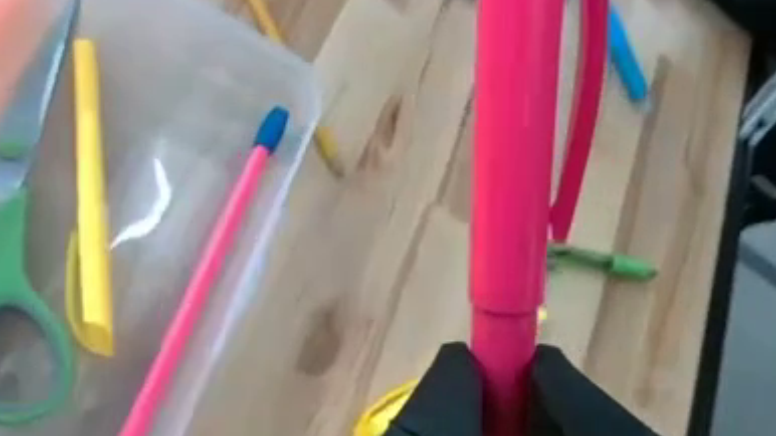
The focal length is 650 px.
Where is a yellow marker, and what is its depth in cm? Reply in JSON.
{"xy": [87, 203], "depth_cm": 26.7}
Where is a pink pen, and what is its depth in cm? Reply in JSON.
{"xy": [509, 123], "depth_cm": 8.5}
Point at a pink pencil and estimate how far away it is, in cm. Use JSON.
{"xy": [200, 294], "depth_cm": 28.8}
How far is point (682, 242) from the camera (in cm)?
47.0
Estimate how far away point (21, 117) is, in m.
0.265
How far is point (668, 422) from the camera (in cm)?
42.7
